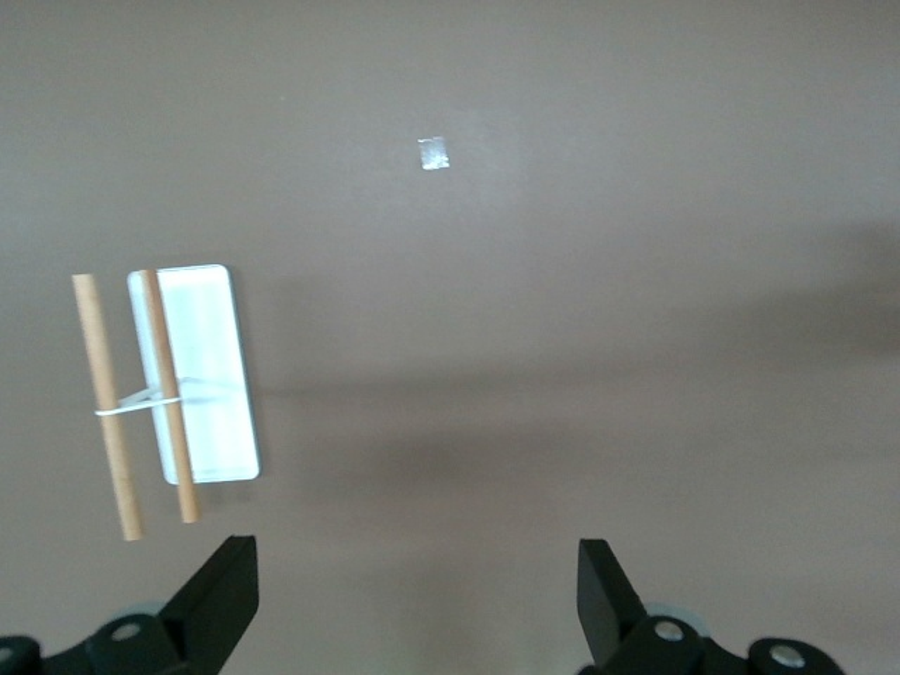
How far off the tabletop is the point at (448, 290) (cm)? 0.0cm
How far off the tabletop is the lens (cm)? 57.5cm
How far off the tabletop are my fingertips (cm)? 42.4cm
